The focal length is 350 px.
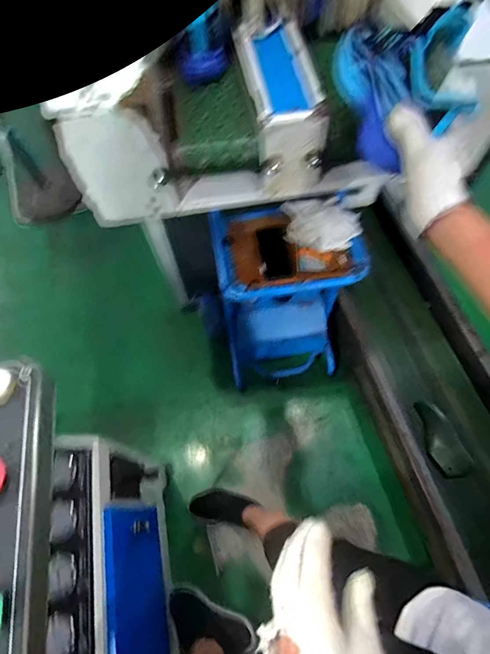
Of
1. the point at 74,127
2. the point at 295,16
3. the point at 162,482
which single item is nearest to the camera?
the point at 74,127

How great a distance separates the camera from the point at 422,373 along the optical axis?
1248 millimetres

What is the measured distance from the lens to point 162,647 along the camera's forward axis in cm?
78.5

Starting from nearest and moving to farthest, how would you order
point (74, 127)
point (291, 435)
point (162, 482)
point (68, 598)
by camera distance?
point (74, 127) < point (68, 598) < point (162, 482) < point (291, 435)

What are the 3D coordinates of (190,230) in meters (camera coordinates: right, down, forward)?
(-0.199, -0.351, 1.265)

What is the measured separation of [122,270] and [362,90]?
1.576m

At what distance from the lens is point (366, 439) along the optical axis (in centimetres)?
129.5

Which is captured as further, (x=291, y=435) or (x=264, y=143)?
(x=291, y=435)

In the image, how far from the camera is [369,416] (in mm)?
1311

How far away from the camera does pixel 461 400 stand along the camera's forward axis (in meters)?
1.184

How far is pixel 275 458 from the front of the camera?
129.4 centimetres

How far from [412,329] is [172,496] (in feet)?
3.490

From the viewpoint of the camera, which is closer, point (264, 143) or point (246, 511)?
point (264, 143)

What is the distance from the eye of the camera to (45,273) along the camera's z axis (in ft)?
5.808

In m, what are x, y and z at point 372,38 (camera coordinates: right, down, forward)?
(0.171, -0.387, 0.468)

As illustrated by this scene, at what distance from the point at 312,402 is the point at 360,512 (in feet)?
1.324

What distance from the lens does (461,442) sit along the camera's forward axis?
3.526ft

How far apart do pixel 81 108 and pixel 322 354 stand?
3.775 ft

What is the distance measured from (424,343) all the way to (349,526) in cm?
70.3

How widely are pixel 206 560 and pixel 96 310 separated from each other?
4.026ft

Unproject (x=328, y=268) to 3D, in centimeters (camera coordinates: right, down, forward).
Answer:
(21.1, -14.8, 88.2)

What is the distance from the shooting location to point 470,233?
0.391 meters

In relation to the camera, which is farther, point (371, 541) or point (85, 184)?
point (371, 541)
